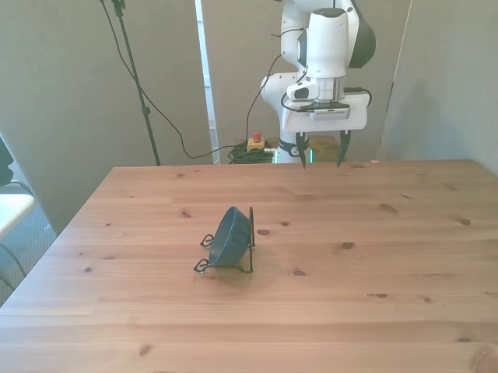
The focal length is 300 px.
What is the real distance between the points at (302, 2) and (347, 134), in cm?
38.6
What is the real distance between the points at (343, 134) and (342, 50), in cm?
19.0
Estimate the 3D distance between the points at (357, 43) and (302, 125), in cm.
21.6
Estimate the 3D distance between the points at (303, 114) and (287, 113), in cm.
3.8
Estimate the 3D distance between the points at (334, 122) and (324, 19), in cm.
21.5
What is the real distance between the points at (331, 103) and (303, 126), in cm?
7.9
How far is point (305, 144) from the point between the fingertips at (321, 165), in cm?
7.8
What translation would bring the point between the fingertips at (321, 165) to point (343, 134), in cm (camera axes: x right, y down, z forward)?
4.0, -6.9, -4.9
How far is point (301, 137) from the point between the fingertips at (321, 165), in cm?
9.8
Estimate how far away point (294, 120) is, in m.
0.708
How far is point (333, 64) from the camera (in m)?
0.630
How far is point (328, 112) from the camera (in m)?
0.700
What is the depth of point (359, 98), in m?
0.682
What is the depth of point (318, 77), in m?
0.645
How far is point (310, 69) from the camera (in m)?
0.658
